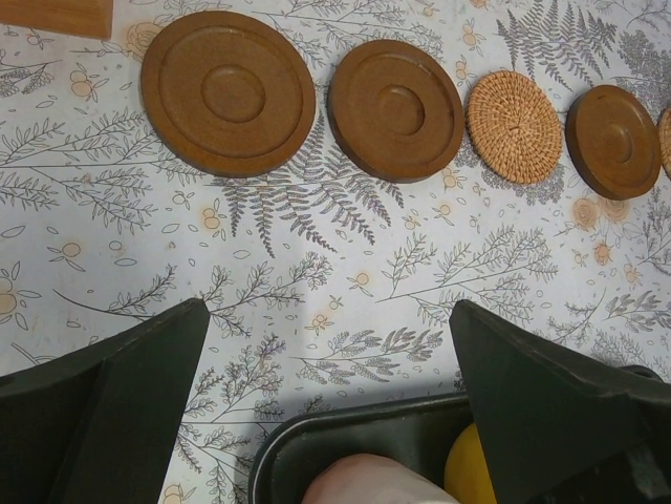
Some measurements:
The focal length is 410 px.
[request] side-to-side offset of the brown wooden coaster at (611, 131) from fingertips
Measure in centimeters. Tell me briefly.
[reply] Close to 26.0 centimetres to the right.
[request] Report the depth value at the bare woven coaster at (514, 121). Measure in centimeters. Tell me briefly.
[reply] The bare woven coaster at (514, 121) sits about 34.1 centimetres away.
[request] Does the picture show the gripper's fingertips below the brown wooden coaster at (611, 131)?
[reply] Yes.
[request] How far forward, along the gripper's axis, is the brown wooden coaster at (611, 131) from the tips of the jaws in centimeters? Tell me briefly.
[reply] 24.9 centimetres more.
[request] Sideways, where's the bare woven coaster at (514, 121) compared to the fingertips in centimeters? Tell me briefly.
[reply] I'd say 15.3 centimetres to the right.
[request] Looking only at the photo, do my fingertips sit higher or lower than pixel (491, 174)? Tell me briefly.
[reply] In the photo, the fingertips appear lower than pixel (491, 174).
